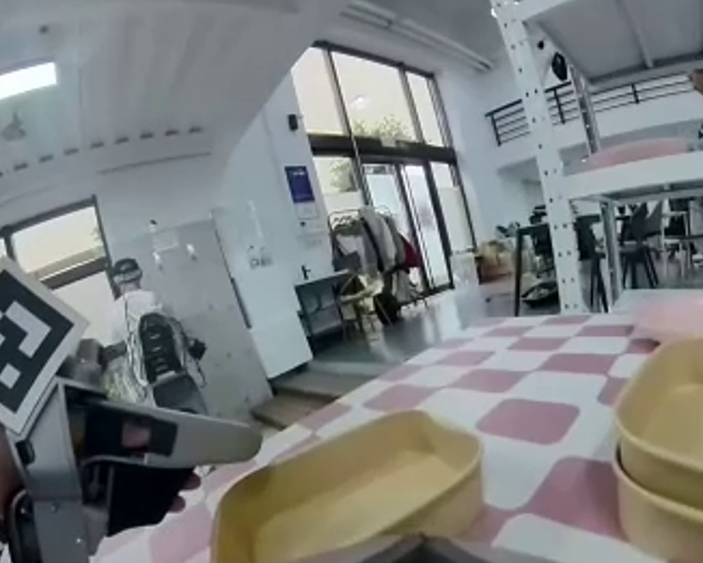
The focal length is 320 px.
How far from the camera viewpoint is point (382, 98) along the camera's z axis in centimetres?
515.7

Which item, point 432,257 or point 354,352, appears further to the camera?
point 432,257

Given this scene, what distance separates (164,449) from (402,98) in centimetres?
616.0

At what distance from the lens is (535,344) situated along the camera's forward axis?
16.93 inches

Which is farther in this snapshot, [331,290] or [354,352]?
[331,290]

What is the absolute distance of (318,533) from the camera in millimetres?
179

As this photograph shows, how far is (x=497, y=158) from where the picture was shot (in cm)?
595.6

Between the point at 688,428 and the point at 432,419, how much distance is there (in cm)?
19.1

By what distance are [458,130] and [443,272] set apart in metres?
2.594

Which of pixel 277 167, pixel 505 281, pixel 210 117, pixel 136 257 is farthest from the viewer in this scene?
pixel 505 281

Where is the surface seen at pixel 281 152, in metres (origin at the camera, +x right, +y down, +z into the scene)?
(-0.809, -1.474, 3.893)

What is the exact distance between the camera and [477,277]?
5.194 metres

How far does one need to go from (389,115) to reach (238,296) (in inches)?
145.12

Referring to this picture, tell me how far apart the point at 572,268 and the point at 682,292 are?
58.9 cm

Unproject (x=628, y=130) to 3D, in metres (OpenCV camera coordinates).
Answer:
(4.018, -2.696, 4.031)

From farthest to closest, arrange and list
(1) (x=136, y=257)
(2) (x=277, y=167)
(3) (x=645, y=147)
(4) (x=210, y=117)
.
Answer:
(2) (x=277, y=167), (4) (x=210, y=117), (1) (x=136, y=257), (3) (x=645, y=147)

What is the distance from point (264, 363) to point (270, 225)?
4.737 feet

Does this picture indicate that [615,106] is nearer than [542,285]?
No

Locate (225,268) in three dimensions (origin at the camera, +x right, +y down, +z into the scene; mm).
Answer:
(-1152, -146, 3109)

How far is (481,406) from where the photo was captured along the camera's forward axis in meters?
0.292

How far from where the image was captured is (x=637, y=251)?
2.107 meters

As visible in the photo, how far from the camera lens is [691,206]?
252.8 centimetres

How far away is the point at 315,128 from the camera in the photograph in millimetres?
4416
